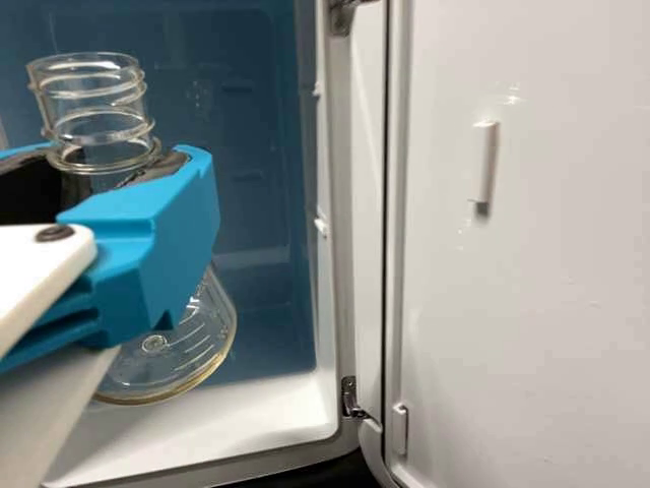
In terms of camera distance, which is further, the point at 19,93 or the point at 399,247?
the point at 19,93

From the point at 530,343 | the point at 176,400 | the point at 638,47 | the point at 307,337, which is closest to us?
the point at 638,47

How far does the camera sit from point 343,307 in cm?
30.5

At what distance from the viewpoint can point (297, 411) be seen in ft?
1.20

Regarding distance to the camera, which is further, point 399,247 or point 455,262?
point 399,247

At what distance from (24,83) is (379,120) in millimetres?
295

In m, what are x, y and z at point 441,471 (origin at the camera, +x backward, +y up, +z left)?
(-0.269, -0.136, -0.073)

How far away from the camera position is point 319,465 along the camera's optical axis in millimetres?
346

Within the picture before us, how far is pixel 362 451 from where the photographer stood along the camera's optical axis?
349 millimetres

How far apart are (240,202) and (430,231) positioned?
29.0cm

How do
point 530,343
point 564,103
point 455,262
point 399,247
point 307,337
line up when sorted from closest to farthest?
point 564,103 → point 530,343 → point 455,262 → point 399,247 → point 307,337

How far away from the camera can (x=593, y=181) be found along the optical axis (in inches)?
6.34

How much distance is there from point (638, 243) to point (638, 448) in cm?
8.0

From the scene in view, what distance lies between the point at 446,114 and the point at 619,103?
0.07 metres

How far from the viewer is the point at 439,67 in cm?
20.3

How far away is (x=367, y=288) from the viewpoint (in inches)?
11.00

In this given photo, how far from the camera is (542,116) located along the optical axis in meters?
0.17

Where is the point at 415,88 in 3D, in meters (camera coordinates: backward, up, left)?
(-0.216, 0.076, -0.046)

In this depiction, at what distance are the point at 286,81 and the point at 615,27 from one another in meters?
0.34

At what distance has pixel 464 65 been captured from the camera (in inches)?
7.59

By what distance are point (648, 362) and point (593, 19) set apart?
4.75 inches

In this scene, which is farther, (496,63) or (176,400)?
(176,400)

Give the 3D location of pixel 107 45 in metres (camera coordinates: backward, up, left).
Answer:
(-0.402, 0.179, 0.192)
